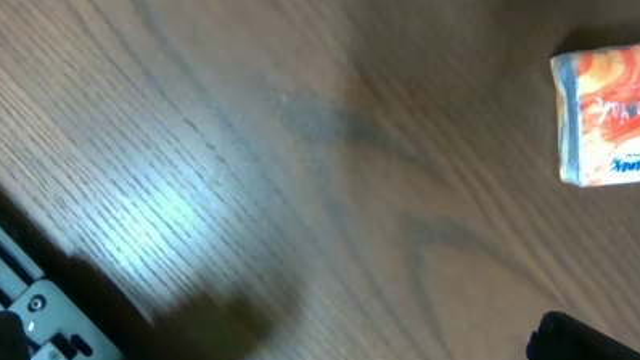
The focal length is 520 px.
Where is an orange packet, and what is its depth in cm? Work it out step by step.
Pixel: (611, 79)
Opposite edges: (607, 50), (620, 182)
Apparent size = sqrt((620 - 607)**2 + (182 - 50)**2) = 133 px
True size ~ 7.1 cm
Distance = focal length * true size / apparent size = 520 * 7.1 / 133 = 27.8 cm
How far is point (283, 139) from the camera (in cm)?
31.3
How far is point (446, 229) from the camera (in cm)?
31.2
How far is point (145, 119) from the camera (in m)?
0.32
